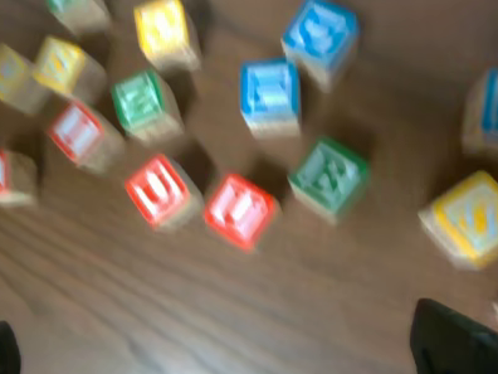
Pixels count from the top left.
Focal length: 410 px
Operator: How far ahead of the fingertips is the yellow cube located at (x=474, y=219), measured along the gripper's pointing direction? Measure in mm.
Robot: It's 94 millimetres.
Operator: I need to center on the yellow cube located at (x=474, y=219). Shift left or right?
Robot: Hmm, right.
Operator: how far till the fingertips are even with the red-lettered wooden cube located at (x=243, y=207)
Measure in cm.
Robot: 12.4 centimetres along the approach axis.
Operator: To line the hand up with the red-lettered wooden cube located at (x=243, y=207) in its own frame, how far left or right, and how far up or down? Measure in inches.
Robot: Go 0.9 inches right and 1.0 inches down.
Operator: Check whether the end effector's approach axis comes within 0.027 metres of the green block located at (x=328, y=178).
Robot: no
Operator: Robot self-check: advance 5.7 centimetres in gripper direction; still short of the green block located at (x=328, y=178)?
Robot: yes
